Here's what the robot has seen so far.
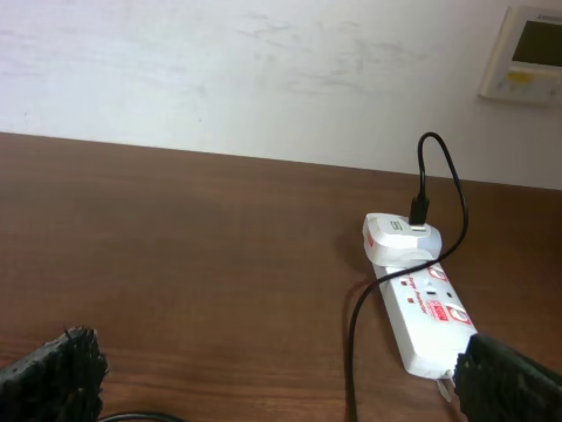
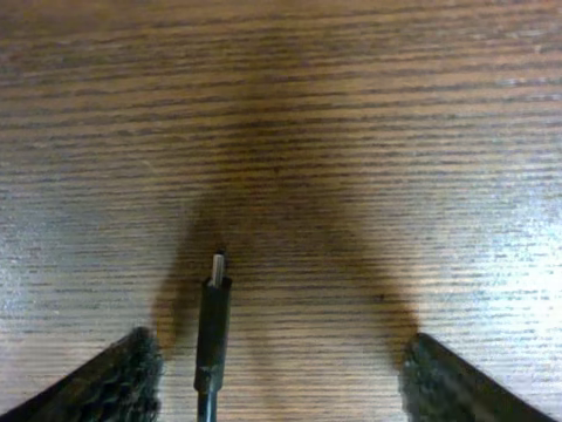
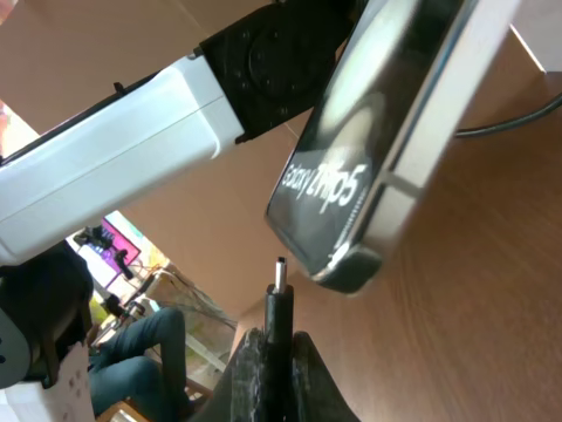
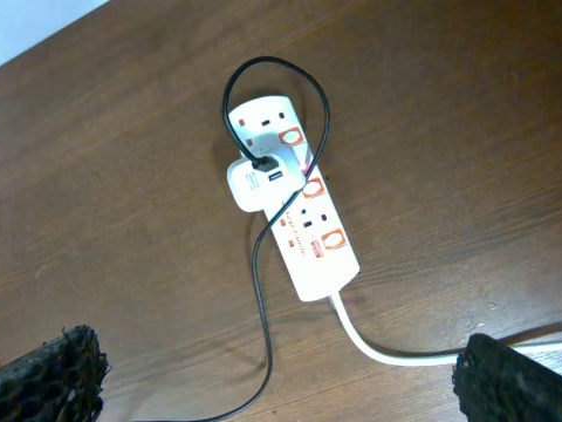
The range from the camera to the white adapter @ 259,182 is 35 centimeters.
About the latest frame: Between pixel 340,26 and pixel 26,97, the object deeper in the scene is pixel 26,97.
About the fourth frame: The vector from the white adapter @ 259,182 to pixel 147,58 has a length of 22 centimeters.
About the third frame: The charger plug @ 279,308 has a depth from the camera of 9 centimeters.
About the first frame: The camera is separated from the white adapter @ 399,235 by 35 centimeters.
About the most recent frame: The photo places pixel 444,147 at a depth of 37 centimeters.
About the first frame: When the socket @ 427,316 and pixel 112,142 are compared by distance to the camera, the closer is the socket @ 427,316.
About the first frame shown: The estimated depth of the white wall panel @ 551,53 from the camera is 53 centimeters.
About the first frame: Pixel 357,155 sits 62 centimeters from the camera.
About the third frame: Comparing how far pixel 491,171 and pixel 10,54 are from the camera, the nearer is pixel 491,171.
